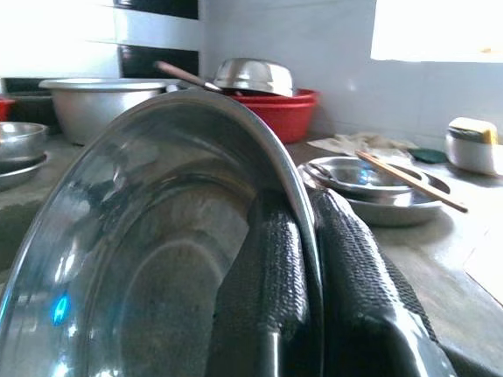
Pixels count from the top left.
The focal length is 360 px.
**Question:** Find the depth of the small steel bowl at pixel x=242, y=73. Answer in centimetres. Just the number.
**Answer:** 79.0

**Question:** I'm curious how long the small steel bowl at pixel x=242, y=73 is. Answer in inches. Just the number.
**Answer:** 6.8

